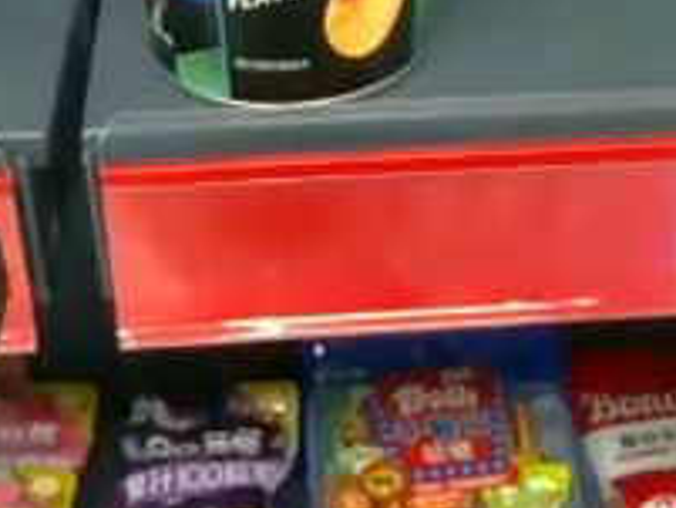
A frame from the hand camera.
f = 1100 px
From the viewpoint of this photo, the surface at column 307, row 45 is 23.2 cm away.
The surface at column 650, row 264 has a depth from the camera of 24.2 cm.
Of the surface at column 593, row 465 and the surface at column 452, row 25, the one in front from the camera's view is the surface at column 452, row 25.
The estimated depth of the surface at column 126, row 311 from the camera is 24.0 cm.
